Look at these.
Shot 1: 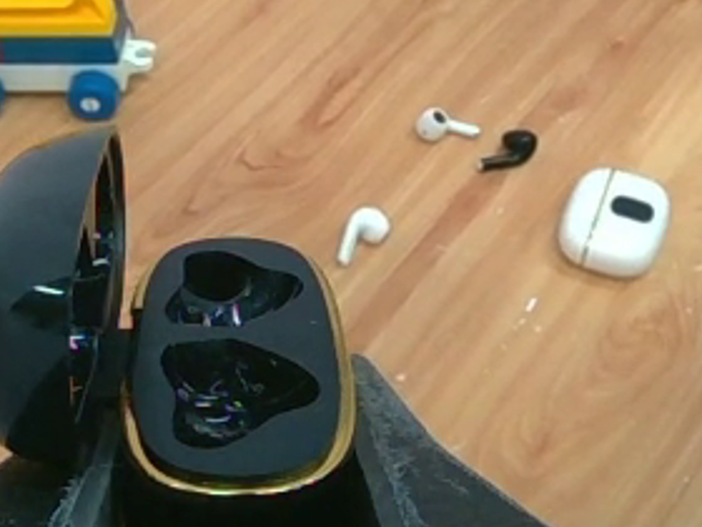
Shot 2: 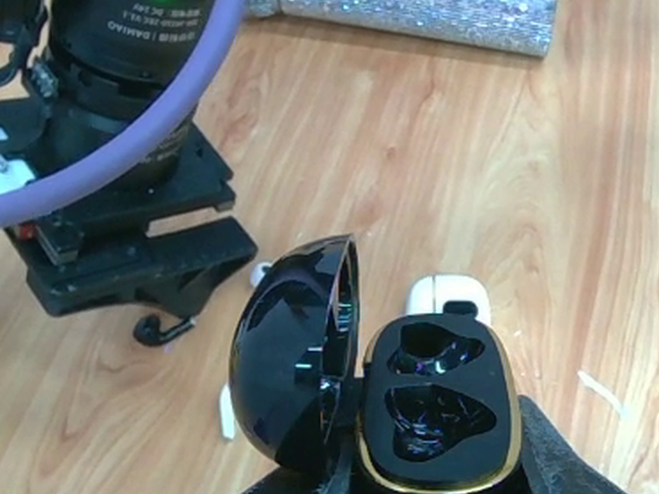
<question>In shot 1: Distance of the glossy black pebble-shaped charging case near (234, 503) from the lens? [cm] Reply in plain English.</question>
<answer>The glossy black pebble-shaped charging case near (234, 503) sits 9.5cm from the camera.</answer>
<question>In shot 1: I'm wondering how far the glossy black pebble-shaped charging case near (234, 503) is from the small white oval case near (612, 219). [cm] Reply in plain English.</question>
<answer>Straight-line distance, the small white oval case near (612, 219) to the glossy black pebble-shaped charging case near (234, 503): 42.3cm.</answer>
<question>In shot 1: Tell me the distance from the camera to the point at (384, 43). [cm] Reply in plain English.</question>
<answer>The point at (384, 43) appears at a camera distance of 60.2cm.</answer>
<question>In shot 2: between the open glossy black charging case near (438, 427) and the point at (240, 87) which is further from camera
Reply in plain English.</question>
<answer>Checking the open glossy black charging case near (438, 427) against the point at (240, 87), the farther from the camera turns out to be the point at (240, 87).</answer>
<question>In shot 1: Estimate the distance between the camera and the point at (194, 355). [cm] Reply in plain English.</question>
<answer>The point at (194, 355) lies at roughly 11.1cm from the camera.</answer>
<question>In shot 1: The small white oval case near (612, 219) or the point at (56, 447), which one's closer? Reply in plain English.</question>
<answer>When the point at (56, 447) and the small white oval case near (612, 219) are compared by distance to the camera, the closer is the point at (56, 447).</answer>
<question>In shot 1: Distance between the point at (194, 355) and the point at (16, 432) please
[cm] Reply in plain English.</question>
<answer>The distance separating the point at (194, 355) and the point at (16, 432) is roughly 2.3cm.</answer>
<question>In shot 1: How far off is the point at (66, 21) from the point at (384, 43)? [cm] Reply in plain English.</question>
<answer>The point at (384, 43) and the point at (66, 21) are 17.5cm apart.</answer>
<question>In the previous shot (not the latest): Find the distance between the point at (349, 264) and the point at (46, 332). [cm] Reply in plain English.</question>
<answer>The 3D distance between the point at (349, 264) and the point at (46, 332) comes to 42.2cm.</answer>
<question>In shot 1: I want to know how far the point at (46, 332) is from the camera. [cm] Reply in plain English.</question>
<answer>The depth of the point at (46, 332) is 9.1cm.</answer>
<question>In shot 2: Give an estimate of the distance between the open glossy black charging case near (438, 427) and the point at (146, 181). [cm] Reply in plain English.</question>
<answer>The open glossy black charging case near (438, 427) and the point at (146, 181) are 25.9cm apart.</answer>
